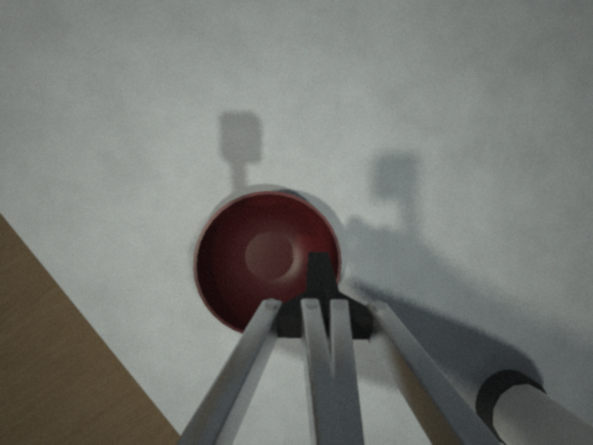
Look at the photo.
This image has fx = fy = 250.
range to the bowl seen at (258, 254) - 28.8 centimeters.
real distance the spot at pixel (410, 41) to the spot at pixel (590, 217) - 33.8 centimeters.
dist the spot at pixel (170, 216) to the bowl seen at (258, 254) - 10.7 centimeters.
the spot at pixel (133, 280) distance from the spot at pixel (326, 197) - 23.7 centimeters.
